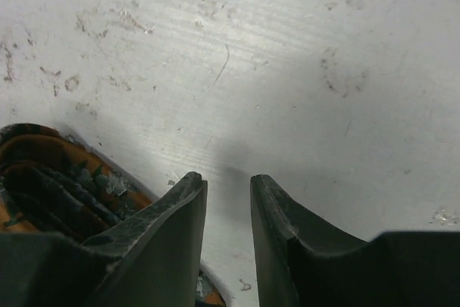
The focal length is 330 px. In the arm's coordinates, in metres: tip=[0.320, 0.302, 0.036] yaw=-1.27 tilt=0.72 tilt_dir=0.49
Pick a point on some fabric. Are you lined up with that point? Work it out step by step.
Fabric: pixel (40, 186)
Spot straight below the gripper: (234, 165)
Error right in the picture: about -0.098 m
Error up in the picture: about -0.010 m
Picture right, in the arm's axes = (cos(yaw), sin(yaw)) = (cos(-1.27), sin(-1.27)) = (0.296, -0.955)
Picture up, in the arm's axes = (-sin(yaw), cos(yaw)) = (0.955, 0.296)
Move = error right * picture right + error up * picture up = -0.098 * (0.296, -0.955) + (-0.010) * (0.955, 0.296) = (-0.039, 0.091) m
New position = tip + move = (0.320, 0.302) + (-0.039, 0.091) = (0.281, 0.393) m
Length of the move = sqrt((-0.039)^2 + 0.091^2) = 0.099 m
Lined up (within 0.02 m)? 0.099 >= 0.02, so no
